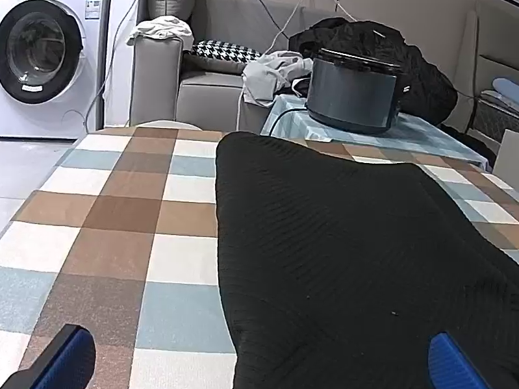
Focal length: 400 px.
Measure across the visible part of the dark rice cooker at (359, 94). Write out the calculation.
Actual span ≈ 28.7 cm
Opposite edges: (309, 84), (398, 103)
Span in the image = √((398 − 309)² + (103 − 84)²) = 91 px
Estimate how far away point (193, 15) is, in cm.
225.0
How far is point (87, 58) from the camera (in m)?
1.77
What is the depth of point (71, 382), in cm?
9.1
